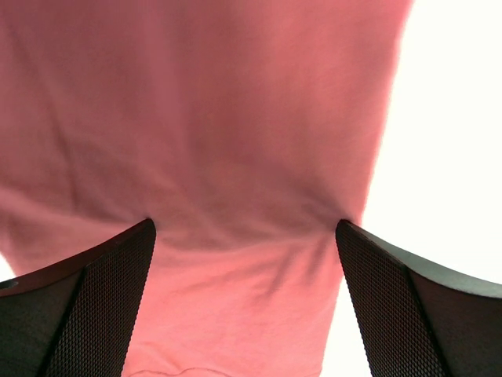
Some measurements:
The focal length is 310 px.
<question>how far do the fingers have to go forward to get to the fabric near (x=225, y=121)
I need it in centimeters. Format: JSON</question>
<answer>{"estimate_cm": 2}</answer>
